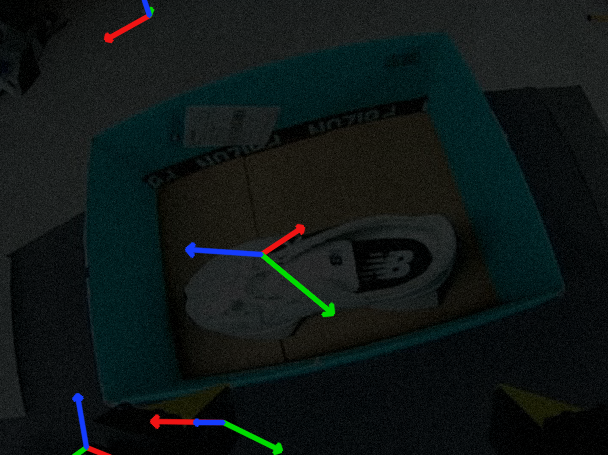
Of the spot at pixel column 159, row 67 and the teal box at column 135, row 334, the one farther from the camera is the spot at pixel column 159, row 67.
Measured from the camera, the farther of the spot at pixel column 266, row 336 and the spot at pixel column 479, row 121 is the spot at pixel column 266, row 336.
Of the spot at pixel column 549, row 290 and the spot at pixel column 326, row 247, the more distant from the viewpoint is the spot at pixel column 326, row 247.
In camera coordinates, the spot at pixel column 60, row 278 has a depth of 499 mm.
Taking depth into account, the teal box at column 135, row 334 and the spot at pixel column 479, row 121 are 407 mm apart.
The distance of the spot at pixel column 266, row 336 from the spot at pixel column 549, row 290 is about 285 mm.
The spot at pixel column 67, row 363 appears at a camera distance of 452 mm.
